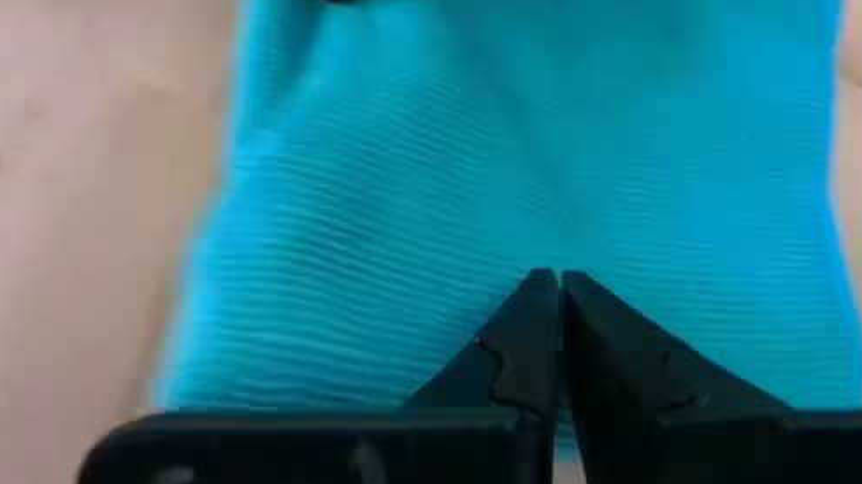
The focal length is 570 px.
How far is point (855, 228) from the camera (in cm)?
16.1
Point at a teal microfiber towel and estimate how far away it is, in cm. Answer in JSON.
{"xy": [555, 109], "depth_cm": 13.9}
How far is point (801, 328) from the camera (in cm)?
13.8
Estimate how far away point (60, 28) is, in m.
0.12
